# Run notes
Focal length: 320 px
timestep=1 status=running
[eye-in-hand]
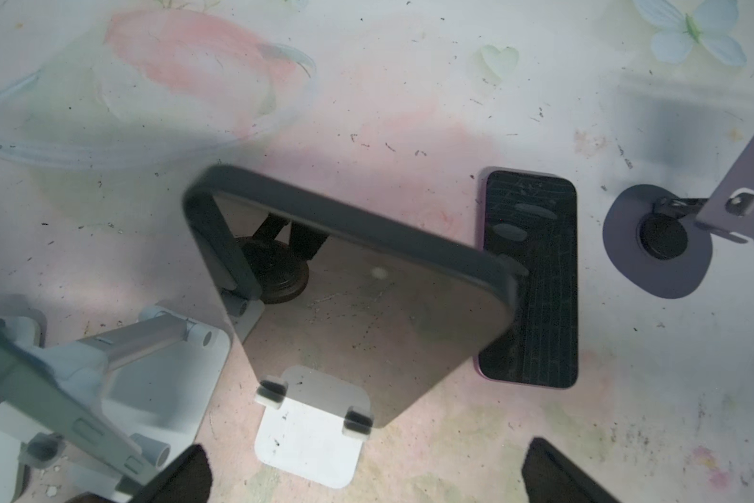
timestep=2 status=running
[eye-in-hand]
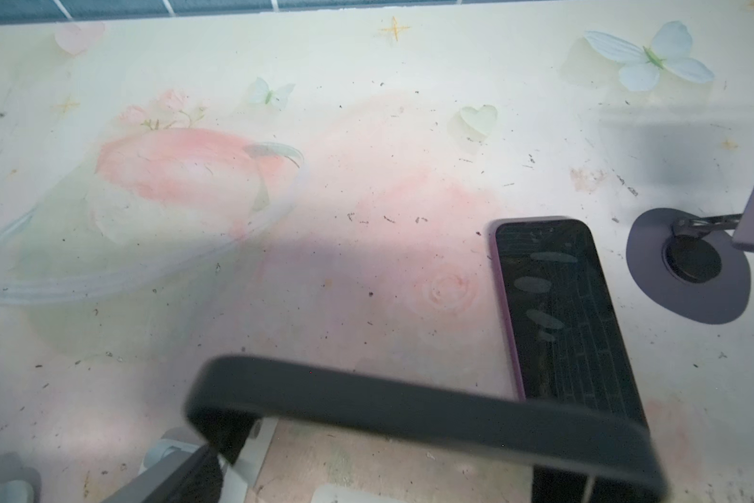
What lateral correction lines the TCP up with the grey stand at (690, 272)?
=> right by 23.8 centimetres
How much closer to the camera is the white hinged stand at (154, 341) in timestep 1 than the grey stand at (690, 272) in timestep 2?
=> 5.9 centimetres
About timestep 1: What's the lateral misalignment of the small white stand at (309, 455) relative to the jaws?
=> left by 3.3 centimetres
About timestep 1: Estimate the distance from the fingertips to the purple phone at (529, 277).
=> 19.2 centimetres
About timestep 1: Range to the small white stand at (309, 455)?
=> 20.7 centimetres
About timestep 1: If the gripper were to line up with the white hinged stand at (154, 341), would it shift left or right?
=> left
